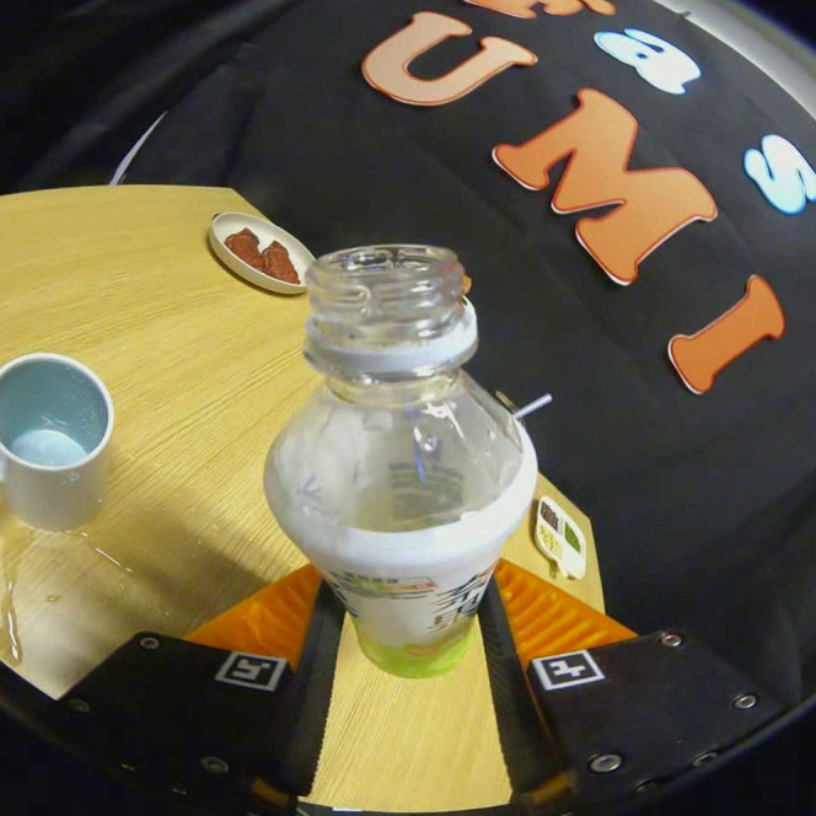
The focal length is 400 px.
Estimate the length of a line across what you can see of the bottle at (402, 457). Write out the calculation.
True size ~ 5.9 cm
Opposite edges: (282, 430), (535, 488)
Size in the image = sqrt((535 - 282)**2 + (488 - 430)**2) = 260 px
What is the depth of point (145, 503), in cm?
25.8
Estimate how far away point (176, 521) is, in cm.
26.6
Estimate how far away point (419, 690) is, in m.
0.271
